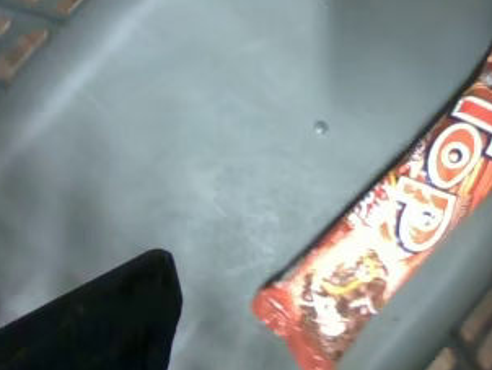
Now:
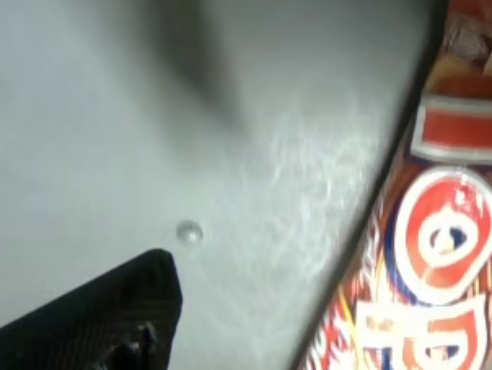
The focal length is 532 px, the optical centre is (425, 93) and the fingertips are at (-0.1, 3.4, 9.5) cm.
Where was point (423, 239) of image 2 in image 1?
[445, 152]
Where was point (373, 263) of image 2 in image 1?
[418, 158]
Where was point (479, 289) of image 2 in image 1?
[454, 192]
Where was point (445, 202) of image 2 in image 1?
[460, 138]
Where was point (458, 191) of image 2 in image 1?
[468, 135]
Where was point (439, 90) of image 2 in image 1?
[472, 93]
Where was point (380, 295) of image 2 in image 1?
[415, 174]
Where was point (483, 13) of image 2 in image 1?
out of view
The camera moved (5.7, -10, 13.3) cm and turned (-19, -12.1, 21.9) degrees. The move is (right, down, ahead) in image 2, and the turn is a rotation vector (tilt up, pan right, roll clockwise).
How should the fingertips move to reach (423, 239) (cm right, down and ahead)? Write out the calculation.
In image 1: (445, 152)
Lens distortion: small
Corrected for the turn = (445, 152) rotated by (19, 12.1, -21.9) degrees = (547, -59)
Parallax in y = -59 - 239 = -298 px
Pixels from centre = -59 - 93 = -152 px
Depth = (focal length × move down - pixels from centre × move ahead) / parallax = (532 × (-10) - (-152) × 13.3) / (-298) = (-5320 - (-2021.6)) / (-298) = -3298.4 / (-298) = 11.1 cm
Right of the camera = (x - centre x) × depth / focal length = (423 - 425) × 11.1 / 532 = 0.0 cm
Down from the camera = (y - centre y) × depth / focal length = (239 - 93) × 11.1 / 532 = 3.0 cm
From the fingertips = (right, down, depth) - fingertips = (0.0, 3.0, 11.1) - (-0.1, 3.4, 9.5) = (0.1, -0.4, 1.6) cm
Would closing now pinch that exact spot? no
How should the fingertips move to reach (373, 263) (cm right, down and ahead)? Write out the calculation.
In image 1: (418, 158)
Lens distortion: small
Corrected for the turn = (418, 158) rotated by (19, 12.1, -21.9) degrees = (522, -42)
Parallax in y = -42 - 263 = -305 px
Pixels from centre = -42 - 93 = -135 px
Depth = (focal length × move down - pixels from centre × move ahead) / parallax = (532 × (-10) - (-135) × 13.3) / (-305) = (-5320 - (-1795.5)) / (-305) = -3524.5 / (-305) = 11.6 cm
Right of the camera = (x - centre x) × depth / focal length = (373 - 425) × 11.6 / 532 = -1.1 cm
Down from the camera = (y - centre y) × depth / focal length = (263 - 93) × 11.6 / 532 = 3.7 cm
From the fingertips = (right, down, depth) - fingertips = (-1.1, 3.7, 11.6) - (-0.1, 3.4, 9.5) = (-1.0, 0.3, 2.1) cm
Would closing now pinch that exact spot? no
